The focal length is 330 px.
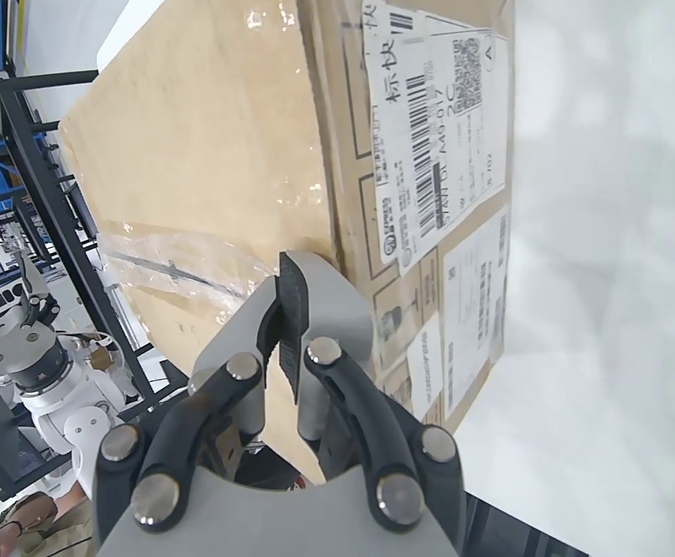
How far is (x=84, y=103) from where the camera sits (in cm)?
18.6

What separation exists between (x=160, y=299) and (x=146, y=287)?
20mm

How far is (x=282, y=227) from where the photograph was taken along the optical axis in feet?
0.39

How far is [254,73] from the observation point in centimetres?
9.2

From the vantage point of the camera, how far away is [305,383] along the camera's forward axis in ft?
0.27

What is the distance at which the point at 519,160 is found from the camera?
0.20m

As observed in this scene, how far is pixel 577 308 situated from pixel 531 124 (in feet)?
0.38

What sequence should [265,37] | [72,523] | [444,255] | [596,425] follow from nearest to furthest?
1. [265,37]
2. [444,255]
3. [596,425]
4. [72,523]

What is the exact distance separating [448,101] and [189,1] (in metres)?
0.10

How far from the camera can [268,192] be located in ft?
0.38

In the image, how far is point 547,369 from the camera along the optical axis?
25.2 cm

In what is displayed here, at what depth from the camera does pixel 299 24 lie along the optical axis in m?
0.07

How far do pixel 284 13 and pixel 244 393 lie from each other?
92mm

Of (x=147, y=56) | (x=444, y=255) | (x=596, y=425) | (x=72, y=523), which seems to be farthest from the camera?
(x=72, y=523)

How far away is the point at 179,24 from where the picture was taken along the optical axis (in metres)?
0.10

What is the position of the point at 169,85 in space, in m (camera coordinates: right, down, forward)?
(-0.065, -0.074, 0.116)

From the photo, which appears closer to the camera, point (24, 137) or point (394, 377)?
point (394, 377)

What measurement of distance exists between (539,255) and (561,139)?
0.234ft

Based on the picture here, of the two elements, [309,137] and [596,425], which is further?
[596,425]

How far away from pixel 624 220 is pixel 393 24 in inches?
6.51

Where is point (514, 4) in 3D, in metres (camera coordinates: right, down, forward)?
(0.092, -0.140, 0.163)

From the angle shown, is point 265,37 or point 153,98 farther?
point 153,98

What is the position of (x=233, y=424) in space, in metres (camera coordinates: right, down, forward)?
(-0.024, 0.033, 0.074)
